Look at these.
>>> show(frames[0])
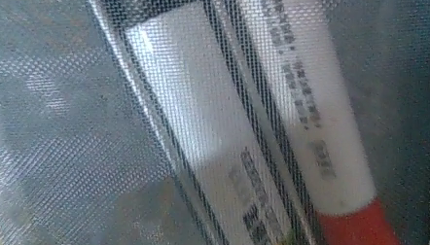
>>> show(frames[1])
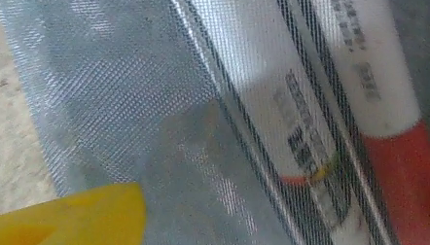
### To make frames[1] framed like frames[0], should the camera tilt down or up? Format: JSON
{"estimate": "up"}

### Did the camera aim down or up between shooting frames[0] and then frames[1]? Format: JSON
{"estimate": "down"}

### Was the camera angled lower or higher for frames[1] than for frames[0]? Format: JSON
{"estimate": "lower"}

